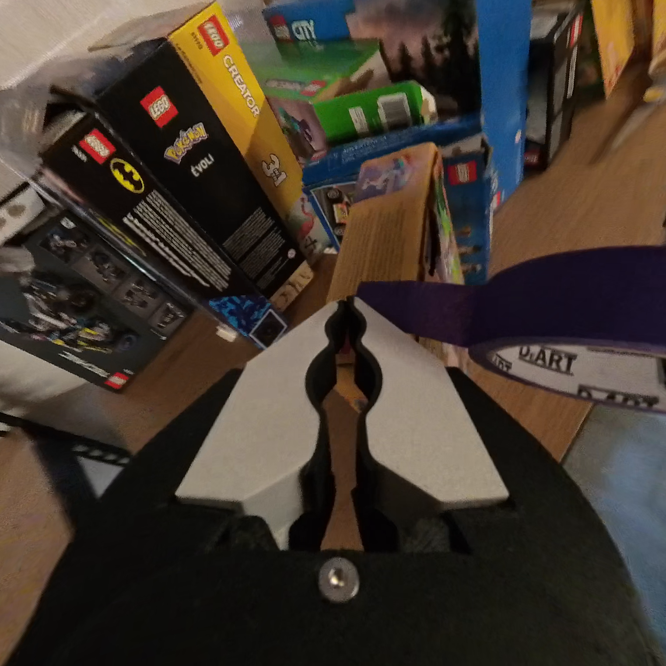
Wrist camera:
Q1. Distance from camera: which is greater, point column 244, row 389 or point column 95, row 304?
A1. point column 95, row 304

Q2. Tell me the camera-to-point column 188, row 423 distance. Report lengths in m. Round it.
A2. 0.08 m

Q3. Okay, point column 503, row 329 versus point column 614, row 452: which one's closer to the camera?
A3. point column 503, row 329

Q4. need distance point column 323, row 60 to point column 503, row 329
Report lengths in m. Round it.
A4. 0.35 m

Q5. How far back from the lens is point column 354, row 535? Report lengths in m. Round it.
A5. 0.28 m

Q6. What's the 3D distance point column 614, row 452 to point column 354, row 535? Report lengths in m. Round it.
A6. 1.34 m

